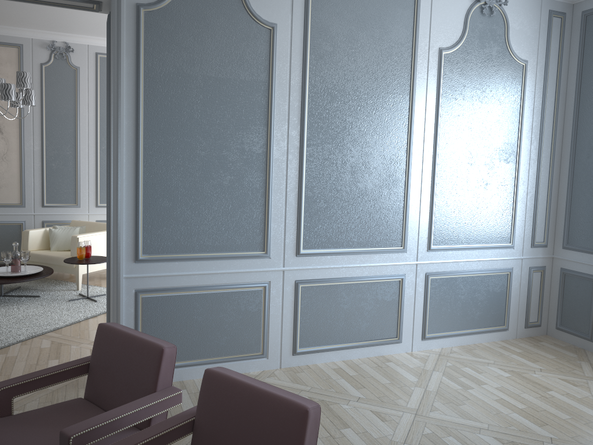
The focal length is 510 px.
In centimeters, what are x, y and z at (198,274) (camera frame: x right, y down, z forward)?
(-59, 37, 309)

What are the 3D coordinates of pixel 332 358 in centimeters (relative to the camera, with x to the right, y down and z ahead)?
(25, 99, 351)

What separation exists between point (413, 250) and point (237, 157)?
146cm

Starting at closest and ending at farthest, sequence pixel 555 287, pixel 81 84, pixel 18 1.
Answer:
pixel 18 1
pixel 555 287
pixel 81 84

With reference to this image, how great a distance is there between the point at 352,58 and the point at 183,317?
1.95m

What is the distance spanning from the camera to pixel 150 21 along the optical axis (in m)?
2.86

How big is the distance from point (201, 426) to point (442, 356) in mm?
2437

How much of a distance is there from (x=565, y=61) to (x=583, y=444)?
113 inches

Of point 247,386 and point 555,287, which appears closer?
point 247,386

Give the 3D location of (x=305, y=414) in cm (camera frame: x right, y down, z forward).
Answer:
(3, 58, 149)

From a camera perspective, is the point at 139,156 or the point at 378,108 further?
the point at 378,108

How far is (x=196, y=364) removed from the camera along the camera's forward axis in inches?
124

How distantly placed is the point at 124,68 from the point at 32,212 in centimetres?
389

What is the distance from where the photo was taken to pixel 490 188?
389 cm

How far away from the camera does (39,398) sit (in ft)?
9.28

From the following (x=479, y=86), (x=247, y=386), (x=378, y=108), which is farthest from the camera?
(x=479, y=86)

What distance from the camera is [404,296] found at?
3686mm

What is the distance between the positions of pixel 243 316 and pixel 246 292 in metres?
0.15

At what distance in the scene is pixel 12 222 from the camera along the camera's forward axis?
5.91 metres

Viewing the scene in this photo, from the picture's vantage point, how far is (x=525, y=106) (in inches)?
155

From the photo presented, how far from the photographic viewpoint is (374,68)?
342 centimetres

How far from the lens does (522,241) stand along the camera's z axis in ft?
13.4

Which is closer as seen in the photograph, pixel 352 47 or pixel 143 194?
pixel 143 194
